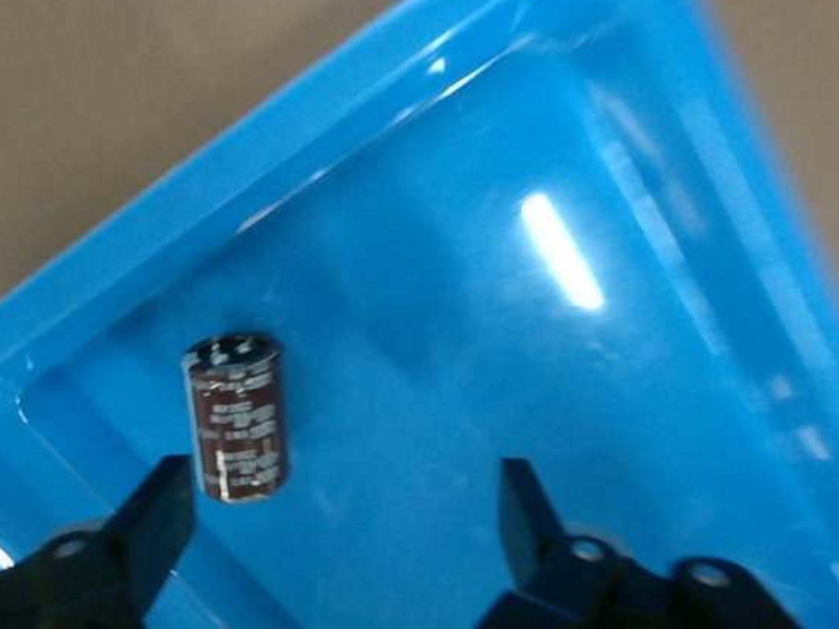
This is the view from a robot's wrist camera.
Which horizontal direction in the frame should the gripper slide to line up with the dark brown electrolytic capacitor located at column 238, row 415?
left

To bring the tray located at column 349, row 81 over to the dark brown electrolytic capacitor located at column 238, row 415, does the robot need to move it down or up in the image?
down

